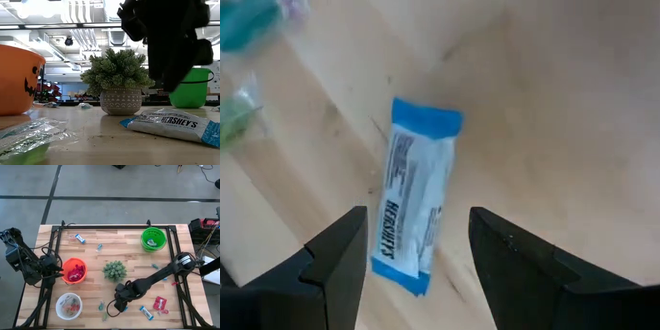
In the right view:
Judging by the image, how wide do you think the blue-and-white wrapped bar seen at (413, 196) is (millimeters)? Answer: 29
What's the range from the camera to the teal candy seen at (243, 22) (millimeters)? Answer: 161
